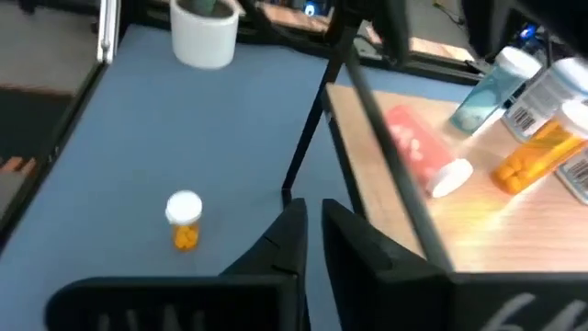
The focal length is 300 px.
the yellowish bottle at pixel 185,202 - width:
2.2 centimeters.
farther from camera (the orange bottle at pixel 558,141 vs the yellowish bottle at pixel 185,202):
The yellowish bottle.
